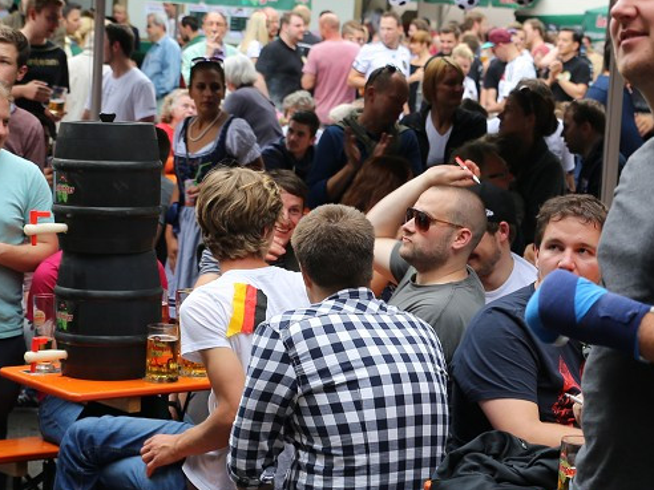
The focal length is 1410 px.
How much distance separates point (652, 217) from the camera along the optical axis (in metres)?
2.44

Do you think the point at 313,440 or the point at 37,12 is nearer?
the point at 313,440

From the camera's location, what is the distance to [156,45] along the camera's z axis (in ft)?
54.1

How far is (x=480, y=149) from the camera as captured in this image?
23.3 feet

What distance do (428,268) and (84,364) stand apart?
1439mm

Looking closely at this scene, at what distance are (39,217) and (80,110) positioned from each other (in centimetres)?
518

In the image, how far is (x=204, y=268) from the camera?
647 cm

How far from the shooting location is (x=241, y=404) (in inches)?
163

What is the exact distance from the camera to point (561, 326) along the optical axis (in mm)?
2404

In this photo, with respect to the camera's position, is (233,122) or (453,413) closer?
(453,413)

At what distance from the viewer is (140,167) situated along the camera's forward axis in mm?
5621

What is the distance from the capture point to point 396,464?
4.13m

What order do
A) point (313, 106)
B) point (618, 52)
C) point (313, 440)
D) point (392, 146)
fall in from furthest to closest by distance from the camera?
point (313, 106), point (392, 146), point (313, 440), point (618, 52)

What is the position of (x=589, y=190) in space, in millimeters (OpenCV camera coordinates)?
(1624, -337, 8708)

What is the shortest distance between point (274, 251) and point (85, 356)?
989 millimetres

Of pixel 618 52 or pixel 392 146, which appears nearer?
pixel 618 52

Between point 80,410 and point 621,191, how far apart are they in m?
3.60

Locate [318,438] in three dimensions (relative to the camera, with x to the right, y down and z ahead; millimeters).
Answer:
(-25, 563, 4095)

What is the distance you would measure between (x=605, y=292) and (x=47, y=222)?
3.95 metres

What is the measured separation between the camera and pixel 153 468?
15.8ft

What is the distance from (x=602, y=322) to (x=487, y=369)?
6.86ft

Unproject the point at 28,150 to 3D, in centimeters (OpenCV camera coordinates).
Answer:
(-161, -51, 773)

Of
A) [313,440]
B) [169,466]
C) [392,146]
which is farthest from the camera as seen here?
[392,146]
